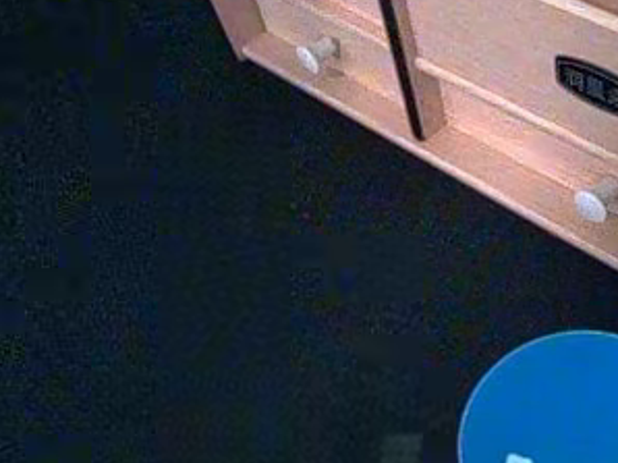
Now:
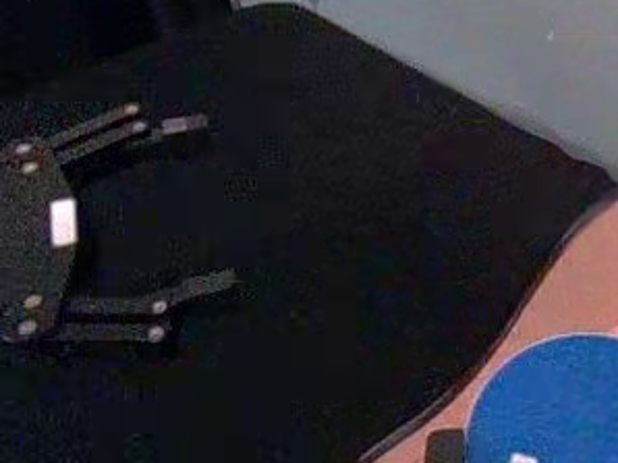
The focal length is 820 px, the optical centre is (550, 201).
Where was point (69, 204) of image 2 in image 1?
out of view
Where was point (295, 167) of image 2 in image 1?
out of view
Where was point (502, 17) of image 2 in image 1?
out of view
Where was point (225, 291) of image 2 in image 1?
out of view
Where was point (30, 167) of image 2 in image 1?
out of view
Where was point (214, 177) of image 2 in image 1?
out of view
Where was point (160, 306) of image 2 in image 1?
out of view
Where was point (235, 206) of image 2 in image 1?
out of view
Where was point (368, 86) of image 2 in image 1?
out of view
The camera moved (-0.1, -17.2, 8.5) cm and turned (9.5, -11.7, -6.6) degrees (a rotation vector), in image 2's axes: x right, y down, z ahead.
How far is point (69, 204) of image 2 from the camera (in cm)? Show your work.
Match in image 1: out of view, so can't triangulate
Depth by eye ≈ 30.4 cm
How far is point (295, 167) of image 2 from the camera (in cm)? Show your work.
Match in image 1: out of view, so can't triangulate
Depth by eye ≈ 55.8 cm
